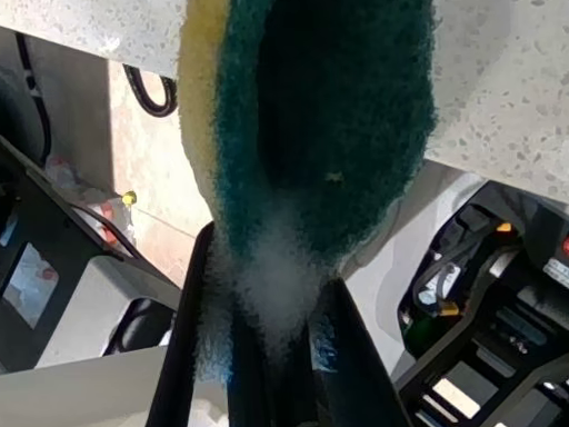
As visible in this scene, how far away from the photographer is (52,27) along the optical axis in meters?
0.45

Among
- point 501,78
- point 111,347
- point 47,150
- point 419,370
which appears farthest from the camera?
point 47,150

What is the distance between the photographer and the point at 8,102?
214.6 cm

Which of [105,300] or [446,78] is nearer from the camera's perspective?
[446,78]

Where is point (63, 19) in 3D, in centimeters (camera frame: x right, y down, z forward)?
(-13.7, -12.0, 44.2)

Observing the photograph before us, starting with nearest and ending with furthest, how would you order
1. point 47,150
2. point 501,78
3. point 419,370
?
point 501,78 < point 419,370 < point 47,150

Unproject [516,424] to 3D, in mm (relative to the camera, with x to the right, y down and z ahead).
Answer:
(347, 320, 1116)

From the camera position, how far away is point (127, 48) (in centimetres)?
40.8

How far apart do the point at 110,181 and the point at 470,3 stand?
1.77 metres

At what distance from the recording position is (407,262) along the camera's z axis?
1.11 m

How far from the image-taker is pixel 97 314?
0.51 metres

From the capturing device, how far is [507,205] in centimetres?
101.2

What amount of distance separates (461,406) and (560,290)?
0.20m

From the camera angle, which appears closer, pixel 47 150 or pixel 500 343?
pixel 500 343

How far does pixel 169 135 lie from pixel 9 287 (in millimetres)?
1205

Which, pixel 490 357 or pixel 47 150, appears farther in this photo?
pixel 47 150

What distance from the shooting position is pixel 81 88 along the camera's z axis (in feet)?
6.37

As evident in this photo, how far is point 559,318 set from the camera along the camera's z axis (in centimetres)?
99.3

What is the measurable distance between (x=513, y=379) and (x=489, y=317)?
10.5 cm

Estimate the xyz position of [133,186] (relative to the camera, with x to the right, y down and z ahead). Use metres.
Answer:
(-0.404, -0.072, 1.899)

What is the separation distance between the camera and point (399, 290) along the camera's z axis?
3.698ft

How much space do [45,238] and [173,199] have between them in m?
1.26

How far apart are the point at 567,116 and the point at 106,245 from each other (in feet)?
1.16
